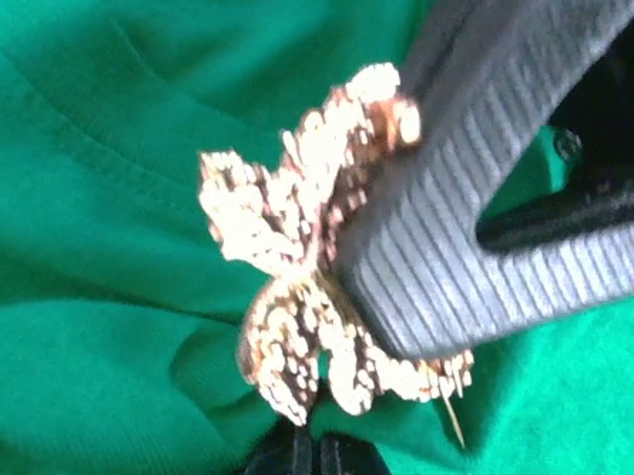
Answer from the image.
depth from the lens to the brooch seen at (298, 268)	2.4in
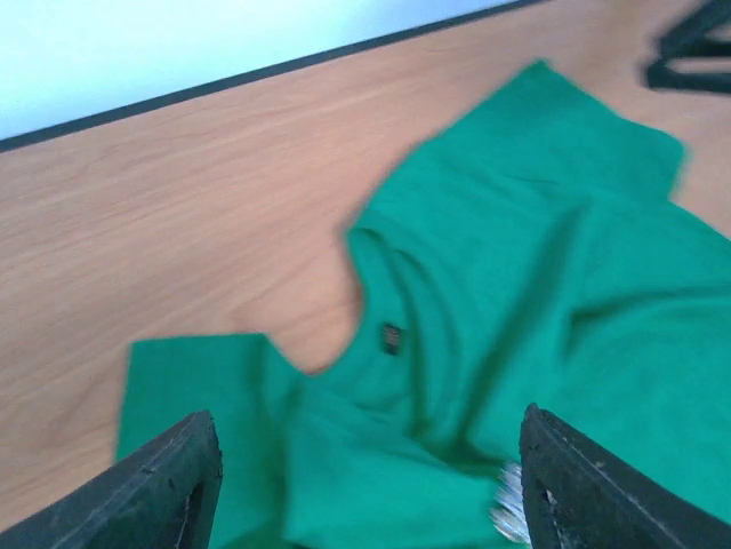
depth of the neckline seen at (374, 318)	11.2in
